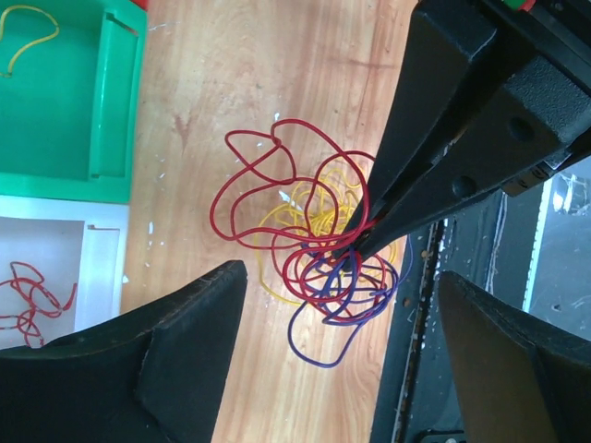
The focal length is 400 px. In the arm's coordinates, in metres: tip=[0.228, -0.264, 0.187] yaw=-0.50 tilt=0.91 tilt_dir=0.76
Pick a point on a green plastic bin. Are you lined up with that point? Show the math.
Green plastic bin: pixel (51, 151)
Where the gripper would land if lowered straight down: (261, 244)
Gap right in the picture ≈ -0.139 m
Gap up in the picture ≈ 0.062 m
Picture right, in the arm's axes = (cos(yaw), sin(yaw)) = (cos(-0.50), sin(-0.50)) = (0.878, -0.479)
Picture up, in the arm's axes = (-sin(yaw), cos(yaw)) = (0.479, 0.878)
Move = gap right × picture right + gap up × picture up = -0.139 × (0.878, -0.479) + 0.062 × (0.479, 0.878) = (-0.092, 0.121) m
Goal = tip + move = (0.228, -0.264) + (-0.092, 0.121) = (0.136, -0.143) m
Length of the move = √((-0.092)² + 0.121²) = 0.152 m
Lined up (within 0.02 m)? 0.152 ≥ 0.02, so no
